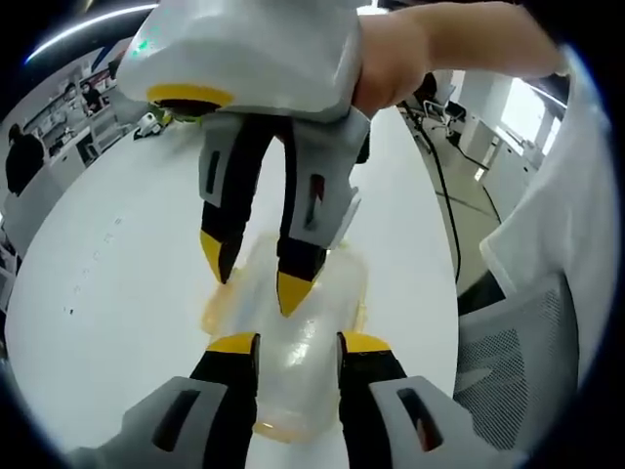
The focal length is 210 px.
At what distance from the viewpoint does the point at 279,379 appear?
0.17 m

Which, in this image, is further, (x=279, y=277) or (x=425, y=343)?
(x=425, y=343)

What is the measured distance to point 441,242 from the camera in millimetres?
297

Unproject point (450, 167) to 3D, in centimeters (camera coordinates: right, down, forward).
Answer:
(183.0, -88.9, 208.8)

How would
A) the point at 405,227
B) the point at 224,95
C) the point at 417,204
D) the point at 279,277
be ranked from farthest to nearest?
the point at 417,204
the point at 405,227
the point at 279,277
the point at 224,95

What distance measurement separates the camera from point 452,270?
26.4 cm

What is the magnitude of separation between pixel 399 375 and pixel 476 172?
334.3 centimetres

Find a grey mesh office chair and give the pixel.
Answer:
[508,372]

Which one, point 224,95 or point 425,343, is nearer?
point 224,95

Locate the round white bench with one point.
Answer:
(107, 255)

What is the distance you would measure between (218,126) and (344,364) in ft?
0.44

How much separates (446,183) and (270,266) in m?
2.29

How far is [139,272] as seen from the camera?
0.23 metres

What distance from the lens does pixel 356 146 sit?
7.6cm

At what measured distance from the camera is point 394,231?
0.30 m

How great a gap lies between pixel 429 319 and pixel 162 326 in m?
0.34

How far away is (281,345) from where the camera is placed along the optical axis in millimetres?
197

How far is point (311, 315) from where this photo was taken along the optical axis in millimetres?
221

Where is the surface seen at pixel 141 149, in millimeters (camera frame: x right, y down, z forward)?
(-560, -294, 476)
